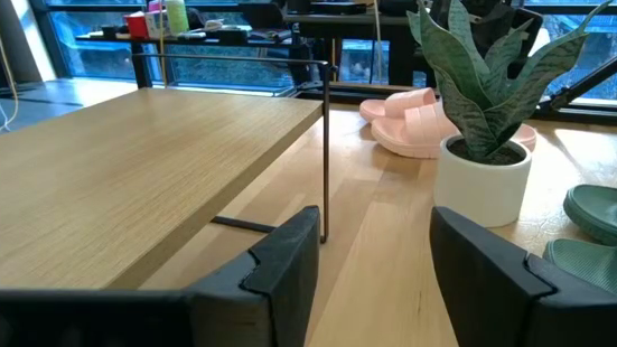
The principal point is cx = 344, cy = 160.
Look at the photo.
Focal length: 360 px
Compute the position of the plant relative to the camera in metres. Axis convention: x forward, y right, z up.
0.342, 0.137, 0.056
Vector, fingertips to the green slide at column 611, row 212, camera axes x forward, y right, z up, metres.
0.258, 0.263, -0.034
